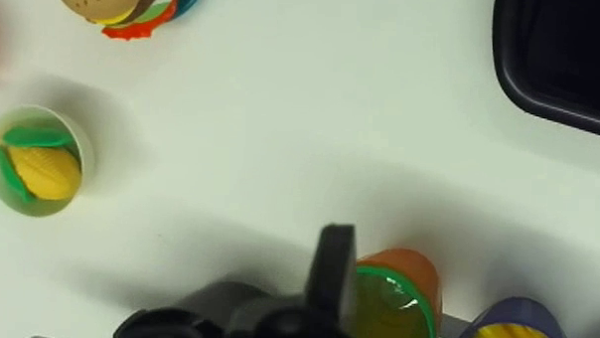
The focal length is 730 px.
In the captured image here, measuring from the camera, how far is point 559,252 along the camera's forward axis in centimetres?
45.2

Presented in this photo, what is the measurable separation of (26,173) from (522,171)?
0.332 metres

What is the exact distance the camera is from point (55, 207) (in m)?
0.541

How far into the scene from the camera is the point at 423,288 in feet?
1.372

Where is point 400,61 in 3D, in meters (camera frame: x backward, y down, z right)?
(-0.468, -0.070, 0.066)

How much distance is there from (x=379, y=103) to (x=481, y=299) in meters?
0.148

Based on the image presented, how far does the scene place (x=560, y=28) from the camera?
1.387ft

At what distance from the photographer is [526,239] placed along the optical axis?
459 mm

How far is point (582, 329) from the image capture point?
0.455 meters

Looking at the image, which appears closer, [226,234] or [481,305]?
[481,305]

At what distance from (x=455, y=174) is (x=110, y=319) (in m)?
0.294

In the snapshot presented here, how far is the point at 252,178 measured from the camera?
0.522 metres

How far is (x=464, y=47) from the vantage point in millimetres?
451

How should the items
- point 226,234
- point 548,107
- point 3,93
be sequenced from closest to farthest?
point 548,107, point 226,234, point 3,93

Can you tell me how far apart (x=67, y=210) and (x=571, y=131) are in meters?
0.377

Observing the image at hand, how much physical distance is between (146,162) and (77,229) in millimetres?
82

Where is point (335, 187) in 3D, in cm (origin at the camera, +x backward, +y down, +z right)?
(-50.1, 1.3, 2.5)

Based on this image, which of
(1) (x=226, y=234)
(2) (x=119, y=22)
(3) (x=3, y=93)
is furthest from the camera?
(3) (x=3, y=93)

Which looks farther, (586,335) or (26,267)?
(26,267)

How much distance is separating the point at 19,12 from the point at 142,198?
6.43 inches

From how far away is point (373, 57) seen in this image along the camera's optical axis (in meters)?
0.474

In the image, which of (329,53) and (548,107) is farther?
(329,53)

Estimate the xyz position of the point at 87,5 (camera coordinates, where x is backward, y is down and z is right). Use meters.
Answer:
(-0.474, -0.101, -0.129)
